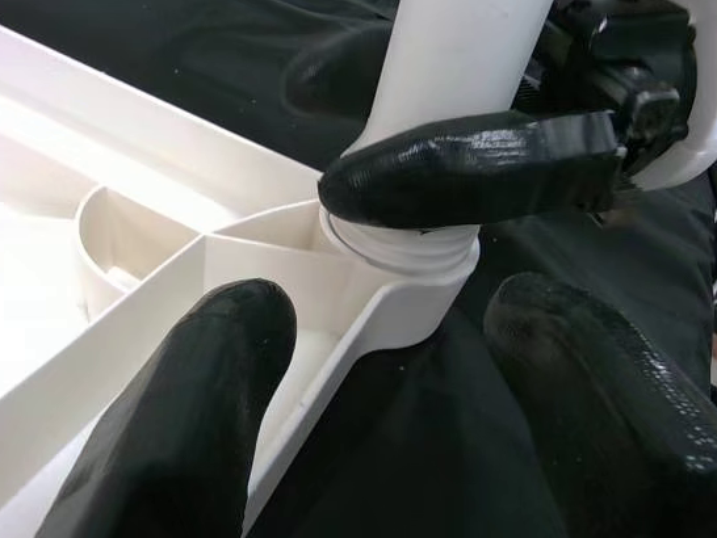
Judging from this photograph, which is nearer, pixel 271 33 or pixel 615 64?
pixel 615 64

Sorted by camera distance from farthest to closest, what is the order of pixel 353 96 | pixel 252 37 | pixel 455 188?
1. pixel 252 37
2. pixel 353 96
3. pixel 455 188

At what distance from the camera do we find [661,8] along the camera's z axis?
0.145 meters

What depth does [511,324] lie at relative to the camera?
0.292ft

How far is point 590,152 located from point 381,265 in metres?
0.068

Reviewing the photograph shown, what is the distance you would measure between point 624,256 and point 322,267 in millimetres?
180

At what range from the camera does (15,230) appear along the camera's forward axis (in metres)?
0.197

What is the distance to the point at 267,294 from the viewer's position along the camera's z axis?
0.091 metres

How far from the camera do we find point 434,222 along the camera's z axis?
0.135 metres

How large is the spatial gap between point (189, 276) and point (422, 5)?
0.333 feet

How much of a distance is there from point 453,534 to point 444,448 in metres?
0.027

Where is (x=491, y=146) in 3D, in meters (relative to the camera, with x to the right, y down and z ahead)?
(0.031, -0.029, 0.122)

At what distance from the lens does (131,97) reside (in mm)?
204

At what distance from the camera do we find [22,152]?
0.203 metres

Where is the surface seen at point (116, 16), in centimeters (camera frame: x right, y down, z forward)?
(-15.1, -15.8, 31.8)

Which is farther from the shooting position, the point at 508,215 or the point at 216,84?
the point at 216,84

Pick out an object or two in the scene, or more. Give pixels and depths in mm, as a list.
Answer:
- corner socket [407, 278]: 168 mm

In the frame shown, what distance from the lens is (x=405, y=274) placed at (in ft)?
0.550
